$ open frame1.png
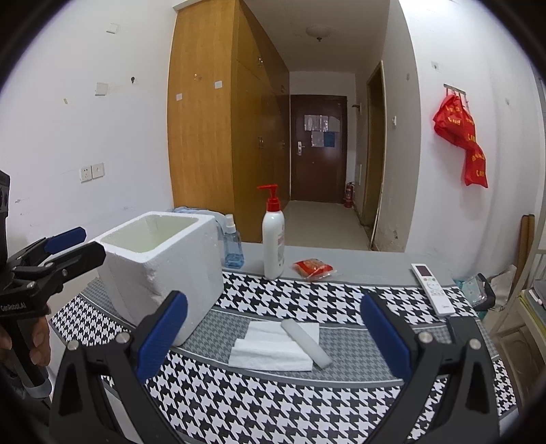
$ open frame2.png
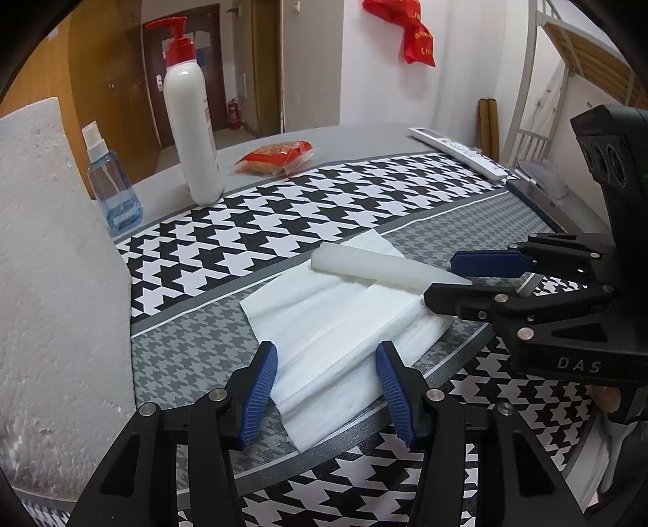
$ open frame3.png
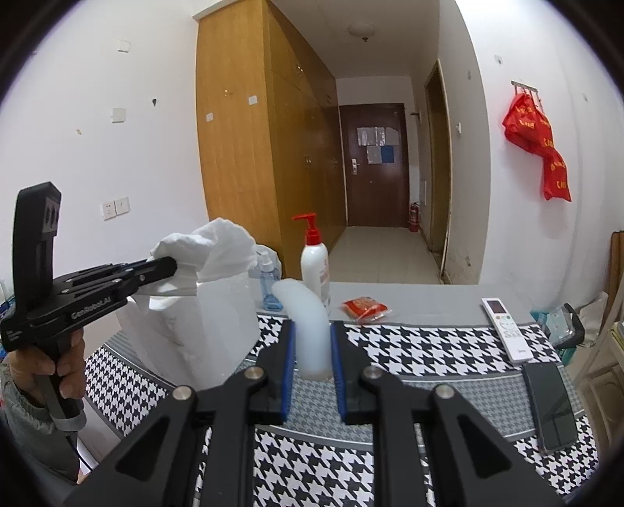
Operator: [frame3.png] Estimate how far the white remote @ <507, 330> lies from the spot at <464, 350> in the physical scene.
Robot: ~9.7 cm
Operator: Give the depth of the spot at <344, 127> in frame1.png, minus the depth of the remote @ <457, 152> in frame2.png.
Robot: 296.4 cm
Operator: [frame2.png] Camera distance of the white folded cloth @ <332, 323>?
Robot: ~13.2 cm
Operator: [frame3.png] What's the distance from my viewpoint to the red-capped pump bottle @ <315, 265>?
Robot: ~40.1 cm
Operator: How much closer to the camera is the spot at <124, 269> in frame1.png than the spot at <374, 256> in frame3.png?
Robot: 248.2 cm
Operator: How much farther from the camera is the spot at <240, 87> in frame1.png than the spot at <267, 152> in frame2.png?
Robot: 108.2 cm
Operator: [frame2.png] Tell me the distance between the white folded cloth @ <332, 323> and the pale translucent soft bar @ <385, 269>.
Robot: ~4.9 cm
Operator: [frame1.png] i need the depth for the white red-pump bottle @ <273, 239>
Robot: ~41.3 cm
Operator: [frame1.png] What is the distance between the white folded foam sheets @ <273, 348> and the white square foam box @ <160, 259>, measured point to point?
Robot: ~19.6 cm
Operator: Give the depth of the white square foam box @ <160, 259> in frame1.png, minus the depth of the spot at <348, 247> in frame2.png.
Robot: 6.4 cm
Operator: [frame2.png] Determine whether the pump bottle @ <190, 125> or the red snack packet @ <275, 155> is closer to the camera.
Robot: the pump bottle
